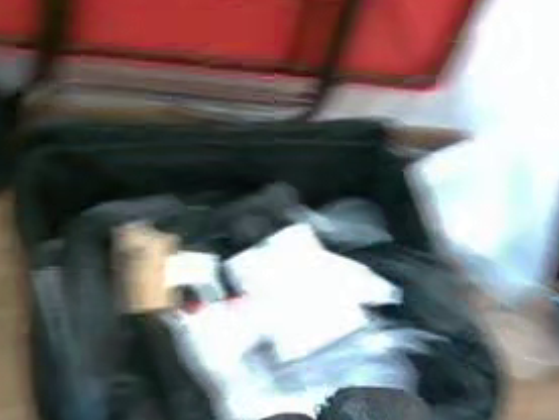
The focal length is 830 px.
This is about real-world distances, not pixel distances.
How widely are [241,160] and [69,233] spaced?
0.218 metres

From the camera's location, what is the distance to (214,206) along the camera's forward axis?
0.965 meters

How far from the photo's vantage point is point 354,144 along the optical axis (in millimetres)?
990

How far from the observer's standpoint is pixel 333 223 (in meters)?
1.004

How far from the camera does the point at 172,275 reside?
914 millimetres

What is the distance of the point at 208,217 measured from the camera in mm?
953

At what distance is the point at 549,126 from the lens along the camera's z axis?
48.48 inches

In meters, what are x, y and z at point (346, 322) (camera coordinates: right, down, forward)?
(0.075, 0.127, 0.902)

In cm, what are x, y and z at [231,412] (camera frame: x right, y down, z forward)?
(-4.9, 20.6, 80.7)

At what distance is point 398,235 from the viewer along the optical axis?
0.991 m

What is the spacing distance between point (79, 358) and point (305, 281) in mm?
282

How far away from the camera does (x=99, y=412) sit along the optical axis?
730mm

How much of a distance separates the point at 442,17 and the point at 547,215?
13.09 inches

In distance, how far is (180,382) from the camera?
78.7 centimetres

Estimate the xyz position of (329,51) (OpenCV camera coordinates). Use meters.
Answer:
(0.070, -0.215, 1.149)
